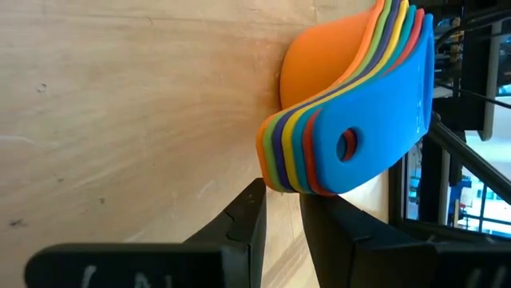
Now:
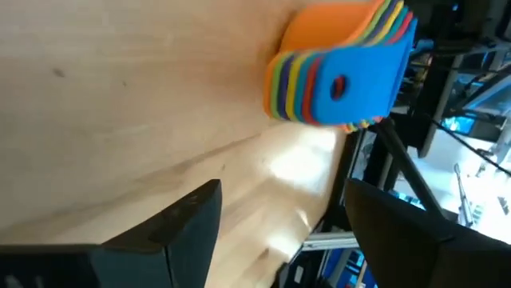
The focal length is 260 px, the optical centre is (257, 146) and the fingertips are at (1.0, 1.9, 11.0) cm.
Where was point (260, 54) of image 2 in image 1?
[259, 104]
